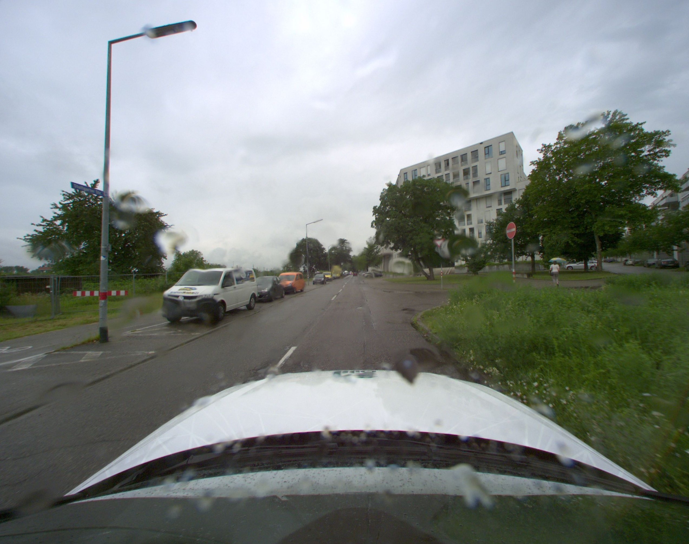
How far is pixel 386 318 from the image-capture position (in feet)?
28.5

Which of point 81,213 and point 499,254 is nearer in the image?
point 81,213

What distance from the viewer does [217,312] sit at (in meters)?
9.65

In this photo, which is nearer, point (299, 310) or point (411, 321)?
point (411, 321)

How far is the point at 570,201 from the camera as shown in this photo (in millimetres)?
27829

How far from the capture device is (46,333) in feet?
27.0

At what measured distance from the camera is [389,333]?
21.4ft

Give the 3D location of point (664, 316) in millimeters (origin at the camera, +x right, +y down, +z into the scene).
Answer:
(3661, 504, 2908)

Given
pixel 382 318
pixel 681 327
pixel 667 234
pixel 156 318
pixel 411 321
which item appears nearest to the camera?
pixel 681 327

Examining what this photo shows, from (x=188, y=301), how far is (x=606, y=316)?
34.0 feet

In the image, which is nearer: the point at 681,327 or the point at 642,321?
the point at 681,327

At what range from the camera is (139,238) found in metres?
30.3

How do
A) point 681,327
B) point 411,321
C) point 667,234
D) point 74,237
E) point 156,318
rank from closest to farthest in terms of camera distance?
point 681,327 → point 411,321 → point 156,318 → point 74,237 → point 667,234

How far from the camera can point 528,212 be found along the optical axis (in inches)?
1284

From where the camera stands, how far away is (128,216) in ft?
101

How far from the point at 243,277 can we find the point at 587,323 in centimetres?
1158

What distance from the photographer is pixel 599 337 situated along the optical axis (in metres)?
3.19

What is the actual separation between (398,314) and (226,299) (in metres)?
6.53

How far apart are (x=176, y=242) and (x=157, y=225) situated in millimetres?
6180

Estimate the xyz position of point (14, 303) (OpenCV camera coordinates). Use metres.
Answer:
(-16.65, 1.57, 13.71)

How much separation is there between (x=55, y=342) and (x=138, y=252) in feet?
96.1

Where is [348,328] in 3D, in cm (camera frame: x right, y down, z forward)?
(11, 154, 726)

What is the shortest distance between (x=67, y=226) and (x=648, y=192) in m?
56.1
